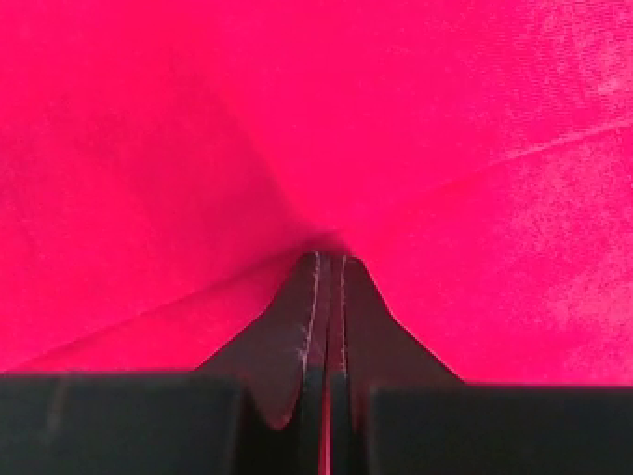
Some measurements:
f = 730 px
Along the camera's viewing axis, pixel x=4, y=250 is 15 cm out.
The distance of pixel x=518, y=66 from pixel x=4, y=250 is about 11 cm.
The distance from the camera to pixel x=518, y=66 is 14 cm.
Along the camera's viewing axis, pixel x=419, y=131 is 14 cm out.
Pixel x=148, y=179 is at a depth of 14 cm.
